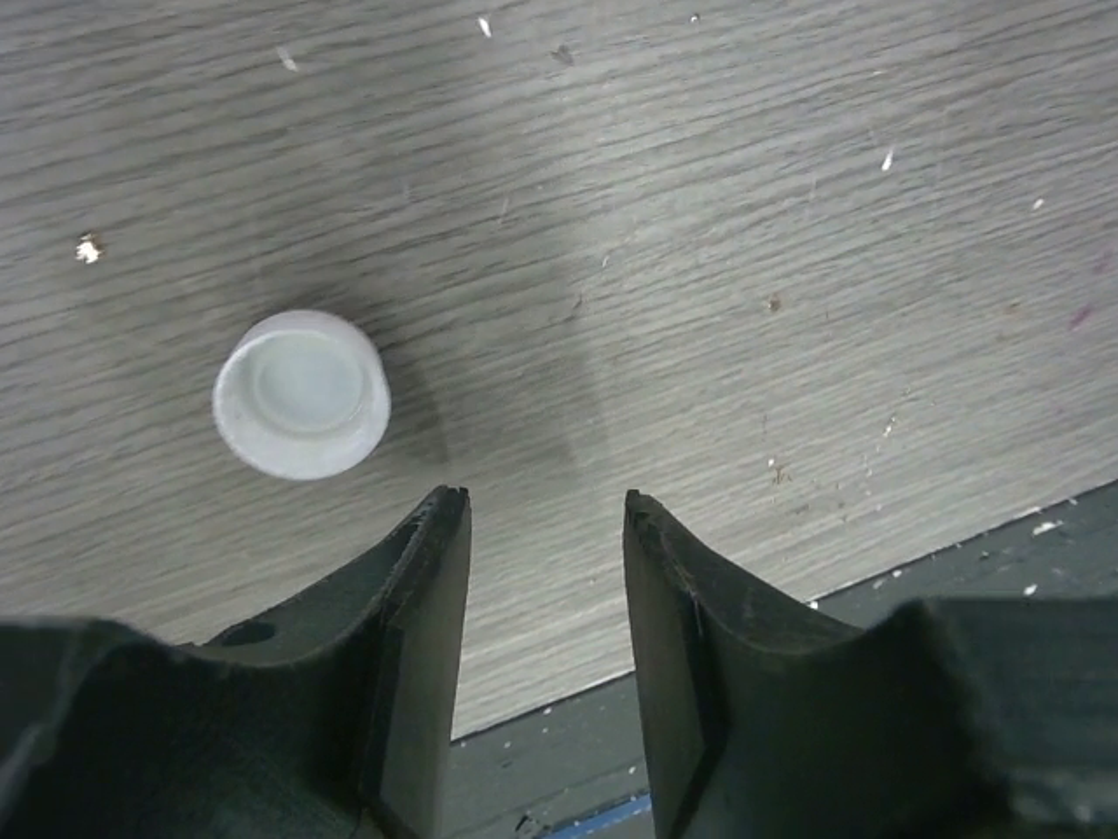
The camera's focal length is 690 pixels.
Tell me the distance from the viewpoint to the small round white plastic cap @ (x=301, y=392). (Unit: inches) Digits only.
5.5

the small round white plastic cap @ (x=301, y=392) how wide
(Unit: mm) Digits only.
31

